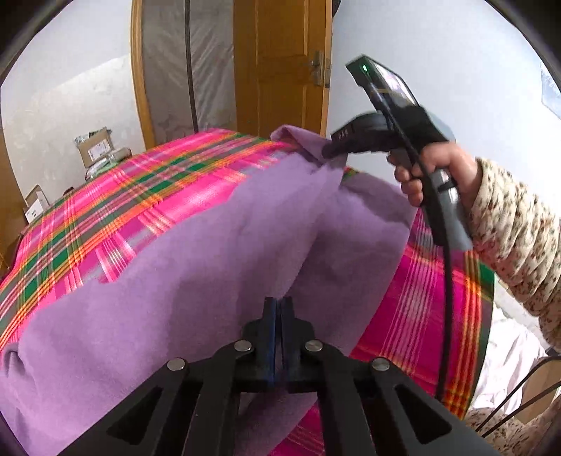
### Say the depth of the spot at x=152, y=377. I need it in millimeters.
I'd estimate 53 millimeters.

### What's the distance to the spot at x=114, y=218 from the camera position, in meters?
About 0.242 meters.

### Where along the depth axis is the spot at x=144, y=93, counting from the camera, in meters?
Roughly 0.851 meters from the viewpoint.

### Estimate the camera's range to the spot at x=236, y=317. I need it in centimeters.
I'd estimate 12.9 centimeters.

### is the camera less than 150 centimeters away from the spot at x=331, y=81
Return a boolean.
True

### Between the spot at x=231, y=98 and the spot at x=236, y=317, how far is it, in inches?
Roughly 76.0 inches.

